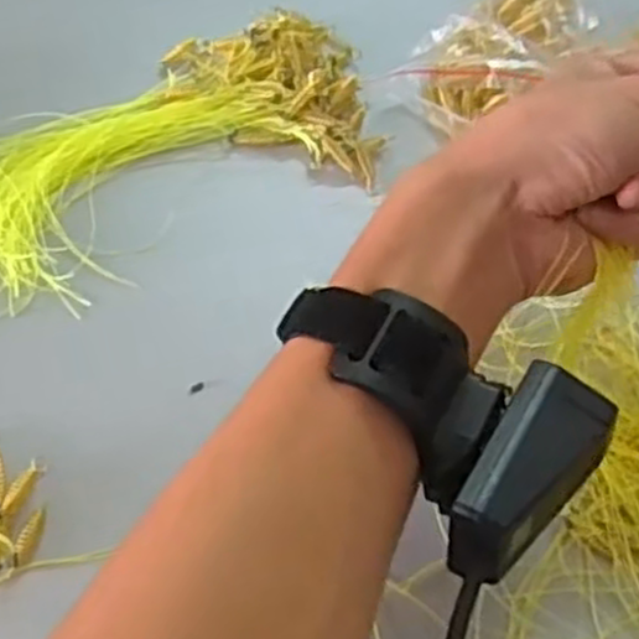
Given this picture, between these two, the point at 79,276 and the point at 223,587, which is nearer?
the point at 223,587

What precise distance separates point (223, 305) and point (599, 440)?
164 millimetres

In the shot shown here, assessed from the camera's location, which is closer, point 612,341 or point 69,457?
point 69,457

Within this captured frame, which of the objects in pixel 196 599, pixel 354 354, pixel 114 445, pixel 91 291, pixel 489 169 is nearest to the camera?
pixel 196 599

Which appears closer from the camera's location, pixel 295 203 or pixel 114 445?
pixel 114 445

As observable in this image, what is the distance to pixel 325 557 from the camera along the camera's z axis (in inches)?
9.78

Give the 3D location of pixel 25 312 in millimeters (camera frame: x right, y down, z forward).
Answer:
(-122, -3, 373)

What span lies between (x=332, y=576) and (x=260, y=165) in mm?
243

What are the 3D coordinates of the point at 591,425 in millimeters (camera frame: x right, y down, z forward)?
(83, 33, 295)

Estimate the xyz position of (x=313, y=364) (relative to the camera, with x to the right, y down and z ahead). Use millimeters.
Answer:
(-2, 13, 276)

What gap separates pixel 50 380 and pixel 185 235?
0.09m

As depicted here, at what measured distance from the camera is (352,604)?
254 millimetres

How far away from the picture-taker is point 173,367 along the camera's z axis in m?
0.37

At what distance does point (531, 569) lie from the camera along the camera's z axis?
13.23 inches

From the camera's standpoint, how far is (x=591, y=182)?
31.6 centimetres

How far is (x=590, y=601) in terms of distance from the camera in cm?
33.2

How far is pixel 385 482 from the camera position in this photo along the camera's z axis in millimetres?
272

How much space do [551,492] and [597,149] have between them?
113 millimetres

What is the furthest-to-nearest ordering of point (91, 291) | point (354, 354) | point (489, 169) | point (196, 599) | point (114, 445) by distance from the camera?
point (91, 291) → point (114, 445) → point (489, 169) → point (354, 354) → point (196, 599)

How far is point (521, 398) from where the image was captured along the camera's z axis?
0.30 metres

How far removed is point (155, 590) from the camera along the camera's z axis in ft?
0.74

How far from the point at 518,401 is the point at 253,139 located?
0.693 feet
